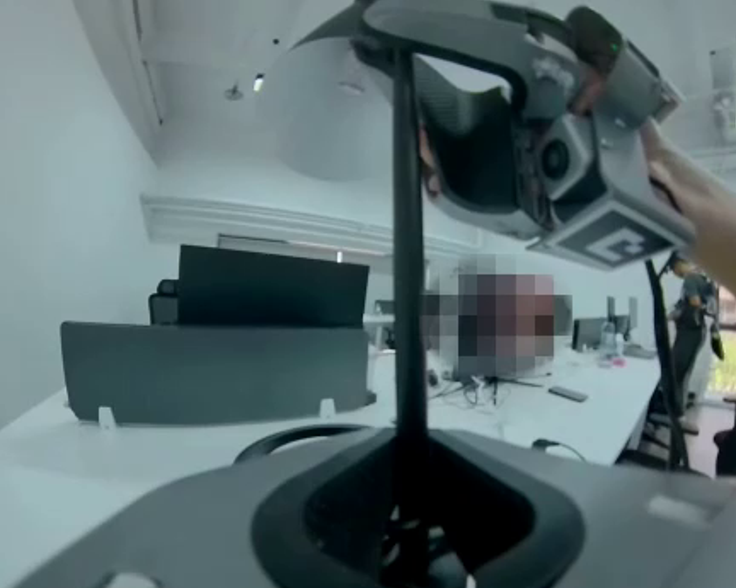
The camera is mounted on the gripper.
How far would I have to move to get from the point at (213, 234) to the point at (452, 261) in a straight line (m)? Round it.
4.2
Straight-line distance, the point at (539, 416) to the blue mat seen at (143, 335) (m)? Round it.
not in view
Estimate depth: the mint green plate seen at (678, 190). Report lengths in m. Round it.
not in view
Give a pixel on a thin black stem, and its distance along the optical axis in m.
(408, 253), 0.1 m
